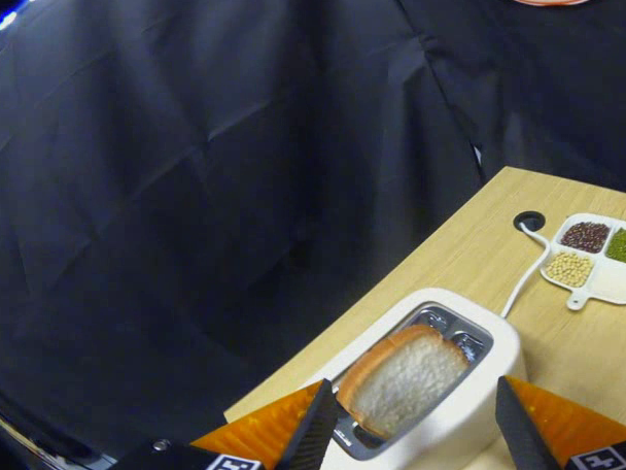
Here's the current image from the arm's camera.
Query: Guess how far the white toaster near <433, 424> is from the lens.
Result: 0.178 m
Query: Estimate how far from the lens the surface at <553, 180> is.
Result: 0.530 m
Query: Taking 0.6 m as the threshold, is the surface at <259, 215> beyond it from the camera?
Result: yes
